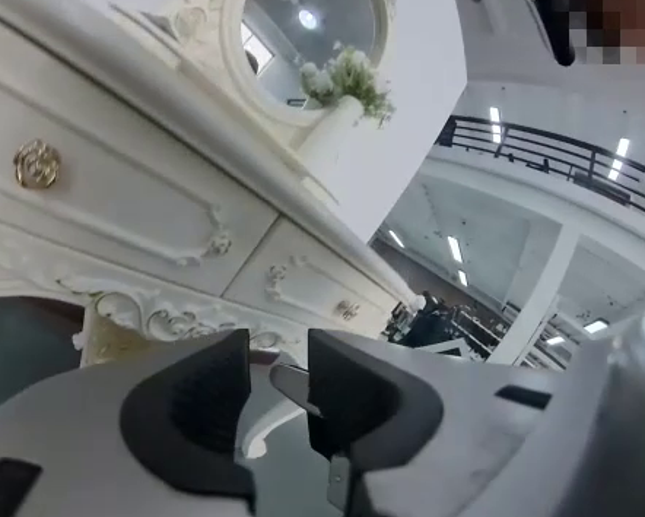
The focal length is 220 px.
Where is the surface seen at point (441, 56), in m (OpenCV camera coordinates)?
(0.622, -0.914, 0.764)

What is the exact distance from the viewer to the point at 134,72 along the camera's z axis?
0.07 metres

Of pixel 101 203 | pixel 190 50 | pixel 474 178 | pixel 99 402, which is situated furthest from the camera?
pixel 474 178

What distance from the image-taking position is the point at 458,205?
3.18 meters

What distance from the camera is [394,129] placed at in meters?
0.78

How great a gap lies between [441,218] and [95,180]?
4640 millimetres

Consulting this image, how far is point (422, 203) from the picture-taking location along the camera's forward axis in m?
3.98

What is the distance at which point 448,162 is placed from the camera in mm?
2710

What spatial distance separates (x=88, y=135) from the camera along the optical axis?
0.252 feet

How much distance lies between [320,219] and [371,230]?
0.83 metres

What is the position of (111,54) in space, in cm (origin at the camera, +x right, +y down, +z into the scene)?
(-11.5, -11.4, 5.6)

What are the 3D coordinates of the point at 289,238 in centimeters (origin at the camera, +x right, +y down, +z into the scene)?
(-3.6, -2.1, 24.0)

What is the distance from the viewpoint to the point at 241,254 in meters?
0.21

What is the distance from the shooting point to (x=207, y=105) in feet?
0.38

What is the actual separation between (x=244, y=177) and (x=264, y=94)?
450mm

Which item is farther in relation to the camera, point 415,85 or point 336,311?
point 415,85

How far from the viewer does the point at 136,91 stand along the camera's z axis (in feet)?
0.27

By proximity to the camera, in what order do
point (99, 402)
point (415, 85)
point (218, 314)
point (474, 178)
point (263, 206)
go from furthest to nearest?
1. point (474, 178)
2. point (415, 85)
3. point (218, 314)
4. point (263, 206)
5. point (99, 402)

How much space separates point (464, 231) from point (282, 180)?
452.1 centimetres

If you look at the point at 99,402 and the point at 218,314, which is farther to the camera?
the point at 218,314

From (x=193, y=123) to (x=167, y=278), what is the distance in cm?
13.9

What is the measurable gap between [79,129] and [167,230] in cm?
10.1

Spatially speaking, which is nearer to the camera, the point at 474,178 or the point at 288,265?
the point at 288,265
